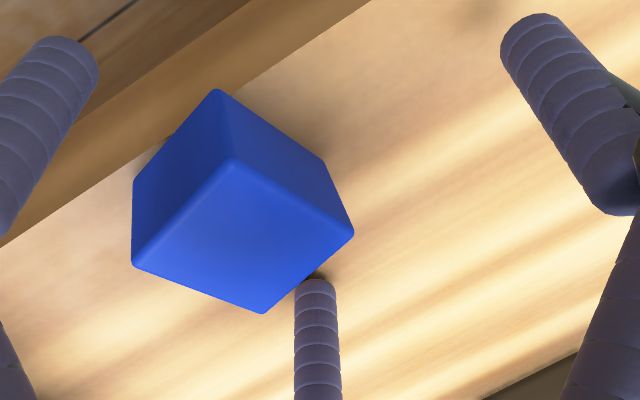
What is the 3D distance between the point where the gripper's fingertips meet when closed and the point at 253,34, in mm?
34

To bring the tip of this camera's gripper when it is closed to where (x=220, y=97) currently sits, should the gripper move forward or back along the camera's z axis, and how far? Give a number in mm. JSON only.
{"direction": "back", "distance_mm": 19}

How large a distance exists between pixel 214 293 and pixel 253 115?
0.042 meters

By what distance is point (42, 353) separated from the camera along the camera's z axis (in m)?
0.158

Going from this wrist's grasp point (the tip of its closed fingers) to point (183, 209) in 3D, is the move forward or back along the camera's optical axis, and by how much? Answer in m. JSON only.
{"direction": "back", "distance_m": 0.031}

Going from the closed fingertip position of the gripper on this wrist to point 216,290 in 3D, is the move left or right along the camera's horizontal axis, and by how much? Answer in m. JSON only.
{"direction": "left", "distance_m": 0.020}

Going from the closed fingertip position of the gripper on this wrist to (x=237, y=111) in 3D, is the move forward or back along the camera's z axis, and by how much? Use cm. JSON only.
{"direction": "back", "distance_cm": 1.8}

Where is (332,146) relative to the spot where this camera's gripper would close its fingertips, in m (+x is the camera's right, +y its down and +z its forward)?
(0.007, -0.002, 0.005)

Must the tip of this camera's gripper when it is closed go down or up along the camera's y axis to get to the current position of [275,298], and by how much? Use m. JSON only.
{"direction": "down", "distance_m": 0.036}

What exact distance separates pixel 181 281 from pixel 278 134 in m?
0.041

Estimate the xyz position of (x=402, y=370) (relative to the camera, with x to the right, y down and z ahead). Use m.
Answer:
(0.038, 0.078, 0.229)

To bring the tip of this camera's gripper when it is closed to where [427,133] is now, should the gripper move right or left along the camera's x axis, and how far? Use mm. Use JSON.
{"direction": "right", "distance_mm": 34}

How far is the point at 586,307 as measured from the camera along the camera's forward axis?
235mm

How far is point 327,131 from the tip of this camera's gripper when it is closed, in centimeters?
0.8

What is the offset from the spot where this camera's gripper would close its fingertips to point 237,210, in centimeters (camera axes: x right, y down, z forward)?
(-1.3, 1.4, -2.9)

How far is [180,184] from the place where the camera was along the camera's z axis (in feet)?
0.337

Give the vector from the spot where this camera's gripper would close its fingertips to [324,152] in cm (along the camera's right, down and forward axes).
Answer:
(0.5, -0.1, 0.6)

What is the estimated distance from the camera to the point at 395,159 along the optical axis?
14.3 cm

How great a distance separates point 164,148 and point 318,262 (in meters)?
0.045

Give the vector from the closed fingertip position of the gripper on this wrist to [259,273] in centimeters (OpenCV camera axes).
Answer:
(-1.0, 2.9, -1.5)
